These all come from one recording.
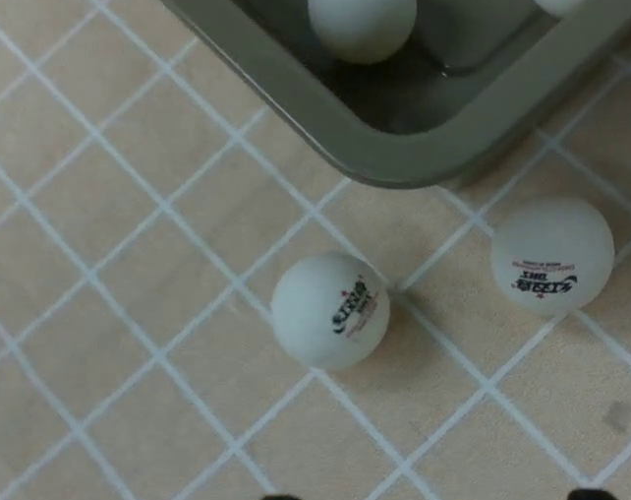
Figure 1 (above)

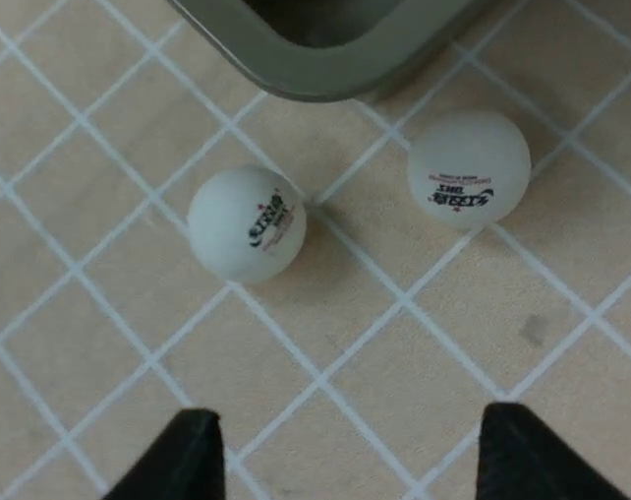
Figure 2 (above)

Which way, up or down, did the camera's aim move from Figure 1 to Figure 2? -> Down
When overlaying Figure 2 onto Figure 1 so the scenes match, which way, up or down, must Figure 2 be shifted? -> Down
